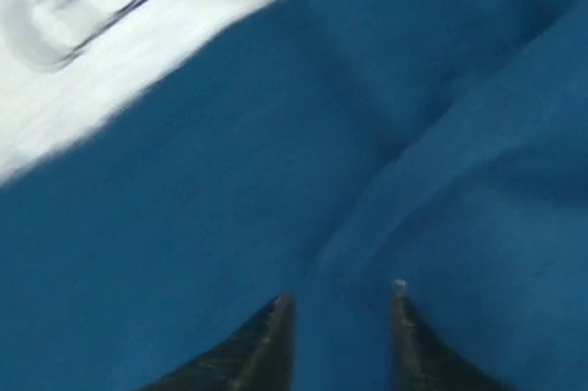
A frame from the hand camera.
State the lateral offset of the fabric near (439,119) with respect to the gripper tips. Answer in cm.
right 3 cm
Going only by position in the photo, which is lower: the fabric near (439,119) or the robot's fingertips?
the robot's fingertips
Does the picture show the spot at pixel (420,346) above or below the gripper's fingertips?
below
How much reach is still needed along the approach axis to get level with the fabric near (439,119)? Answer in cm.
7 cm
